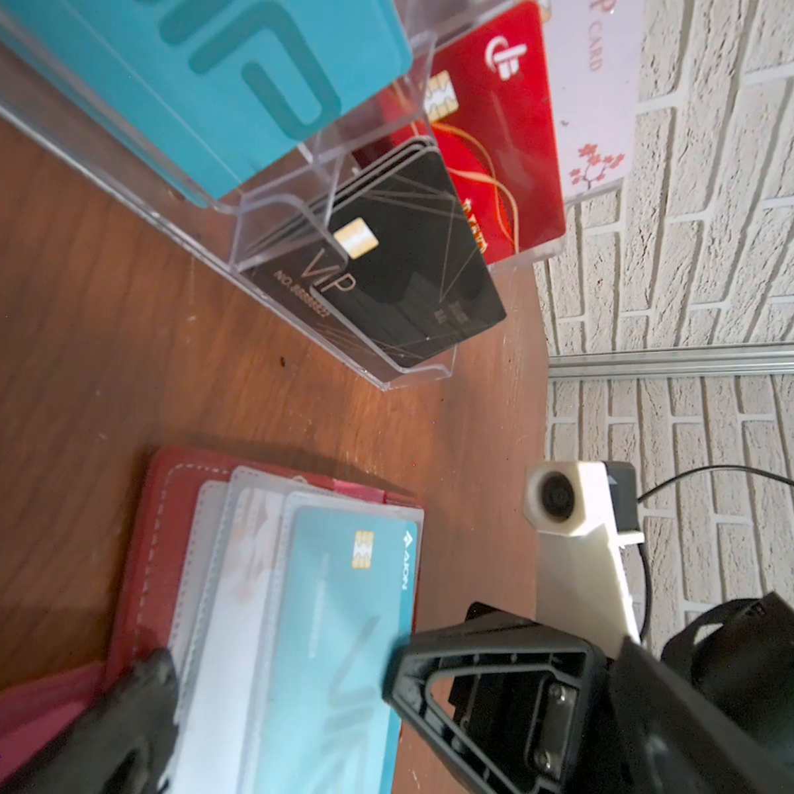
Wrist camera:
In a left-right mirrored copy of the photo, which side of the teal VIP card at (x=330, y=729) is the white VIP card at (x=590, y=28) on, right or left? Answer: left
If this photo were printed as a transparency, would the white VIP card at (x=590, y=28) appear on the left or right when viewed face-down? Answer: left
